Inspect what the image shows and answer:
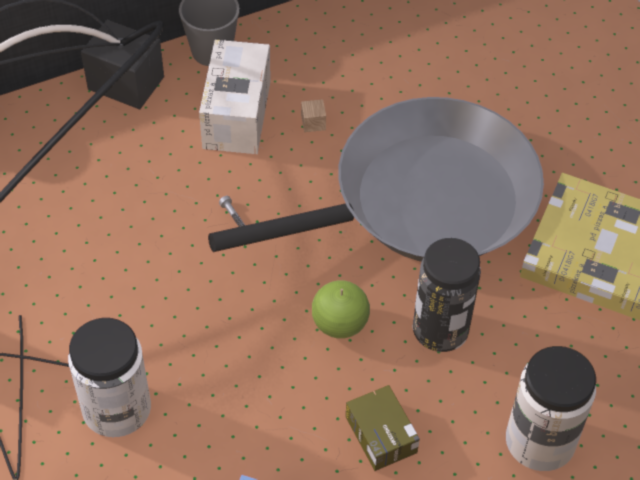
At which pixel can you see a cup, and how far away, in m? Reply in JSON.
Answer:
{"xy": [206, 19], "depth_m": 1.752}

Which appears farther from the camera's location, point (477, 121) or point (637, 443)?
point (477, 121)

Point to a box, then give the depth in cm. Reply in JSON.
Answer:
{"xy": [235, 97], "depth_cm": 162.6}

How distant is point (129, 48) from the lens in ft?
5.460

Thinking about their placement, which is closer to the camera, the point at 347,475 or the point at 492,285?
the point at 347,475

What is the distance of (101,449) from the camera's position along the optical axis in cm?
143.2

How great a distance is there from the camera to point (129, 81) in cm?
166.4

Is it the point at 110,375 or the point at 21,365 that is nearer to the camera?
the point at 110,375

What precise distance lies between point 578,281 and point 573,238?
5.8cm

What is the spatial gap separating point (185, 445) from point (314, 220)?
0.295 m

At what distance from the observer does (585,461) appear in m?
1.432

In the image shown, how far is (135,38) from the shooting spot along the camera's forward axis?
1.650m

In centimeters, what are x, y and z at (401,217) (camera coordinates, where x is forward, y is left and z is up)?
(160.8, -9.6, 2.6)

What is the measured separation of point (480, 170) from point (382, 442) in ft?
1.326

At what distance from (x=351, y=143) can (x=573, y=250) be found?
290 millimetres

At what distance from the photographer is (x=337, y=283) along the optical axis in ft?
4.892

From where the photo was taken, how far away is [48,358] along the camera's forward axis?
4.903ft

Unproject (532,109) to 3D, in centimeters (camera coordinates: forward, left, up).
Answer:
(171.4, -26.7, 16.4)

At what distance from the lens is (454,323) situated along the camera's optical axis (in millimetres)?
1453
